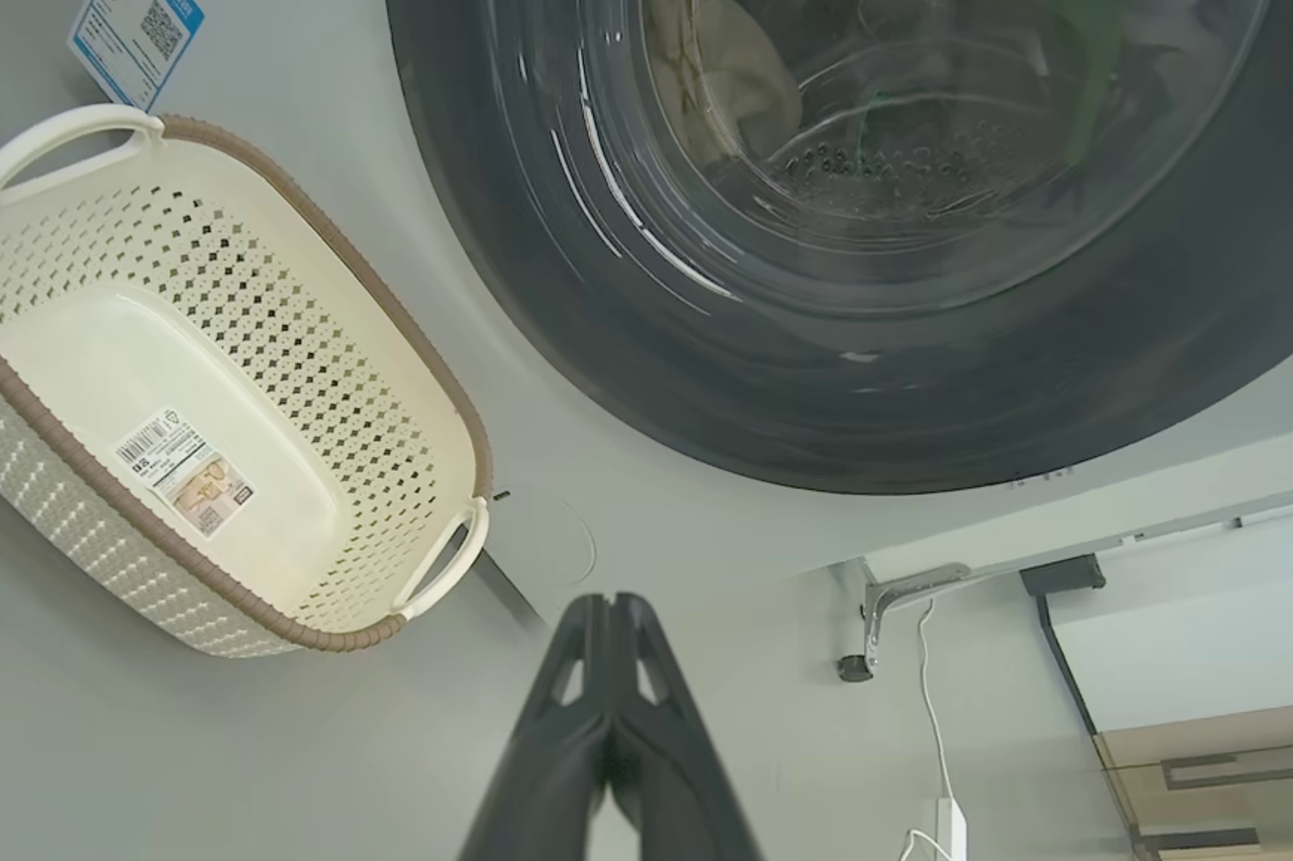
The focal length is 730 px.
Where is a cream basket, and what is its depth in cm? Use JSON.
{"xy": [26, 289], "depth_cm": 41.6}
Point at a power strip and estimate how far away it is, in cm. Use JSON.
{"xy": [952, 854], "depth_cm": 145.4}
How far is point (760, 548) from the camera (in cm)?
54.2
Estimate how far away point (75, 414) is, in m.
0.441
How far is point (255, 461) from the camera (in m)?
0.528
